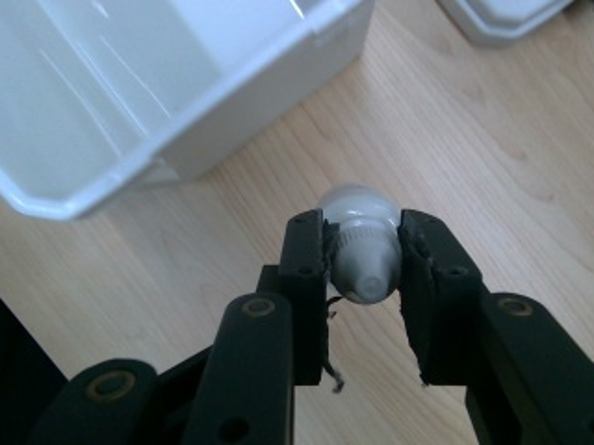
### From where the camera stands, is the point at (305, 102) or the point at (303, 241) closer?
point at (303, 241)

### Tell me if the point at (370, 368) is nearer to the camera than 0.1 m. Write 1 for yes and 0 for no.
0

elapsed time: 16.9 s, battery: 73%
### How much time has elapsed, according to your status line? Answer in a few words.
16.9 s

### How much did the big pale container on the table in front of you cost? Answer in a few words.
I can't tell its price.

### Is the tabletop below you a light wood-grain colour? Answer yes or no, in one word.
Yes

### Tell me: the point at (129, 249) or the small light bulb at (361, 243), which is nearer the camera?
small light bulb at (361, 243)

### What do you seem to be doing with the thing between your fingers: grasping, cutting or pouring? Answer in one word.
Grasping

